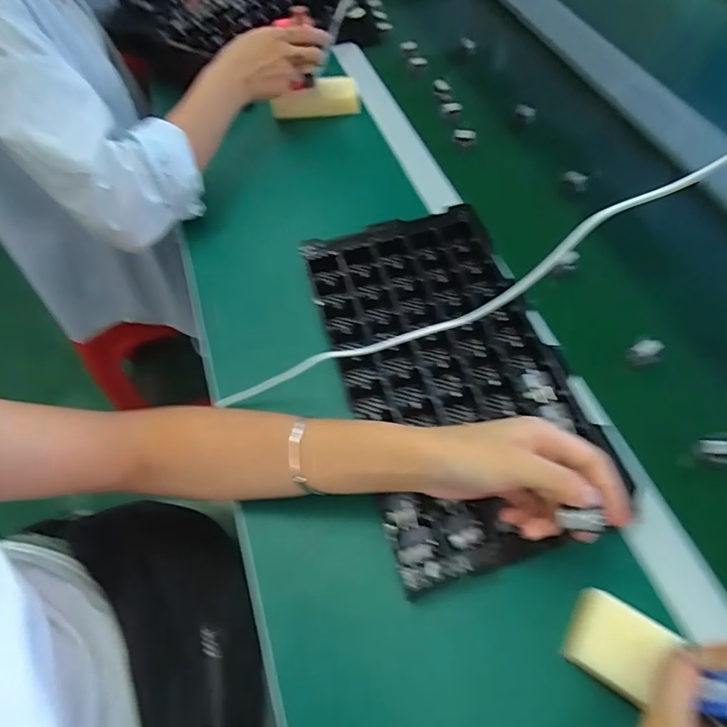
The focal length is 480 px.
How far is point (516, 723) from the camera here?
32.3 cm

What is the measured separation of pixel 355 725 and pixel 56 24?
0.699 metres

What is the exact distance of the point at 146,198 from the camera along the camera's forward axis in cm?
50.1

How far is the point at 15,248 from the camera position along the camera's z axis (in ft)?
2.287

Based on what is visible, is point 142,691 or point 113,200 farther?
point 113,200

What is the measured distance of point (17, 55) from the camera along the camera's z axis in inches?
17.47

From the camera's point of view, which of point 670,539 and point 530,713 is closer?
point 530,713

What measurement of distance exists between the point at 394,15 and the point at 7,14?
0.595m

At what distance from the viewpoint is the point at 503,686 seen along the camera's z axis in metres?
0.336

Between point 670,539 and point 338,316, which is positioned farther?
point 338,316

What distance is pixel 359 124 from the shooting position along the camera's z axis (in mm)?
683

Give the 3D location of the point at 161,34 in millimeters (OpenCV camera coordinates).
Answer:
(-299, -488, 705)

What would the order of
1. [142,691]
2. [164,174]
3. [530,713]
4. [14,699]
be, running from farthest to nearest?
[164,174] > [142,691] > [530,713] > [14,699]

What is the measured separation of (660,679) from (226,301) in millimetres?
626

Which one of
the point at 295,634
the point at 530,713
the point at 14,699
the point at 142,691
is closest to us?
the point at 14,699

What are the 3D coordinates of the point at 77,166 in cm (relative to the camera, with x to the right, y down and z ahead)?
(-27.8, -19.2, 46.2)

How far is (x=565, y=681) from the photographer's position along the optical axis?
332 millimetres

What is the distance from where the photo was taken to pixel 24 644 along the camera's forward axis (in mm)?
248

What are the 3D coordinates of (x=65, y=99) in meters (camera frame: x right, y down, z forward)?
(-0.292, -0.259, 0.466)

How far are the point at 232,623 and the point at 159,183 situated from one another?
44.5 cm

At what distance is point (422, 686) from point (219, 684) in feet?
0.609

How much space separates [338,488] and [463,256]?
29.5cm

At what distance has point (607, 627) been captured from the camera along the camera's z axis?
1.078 feet
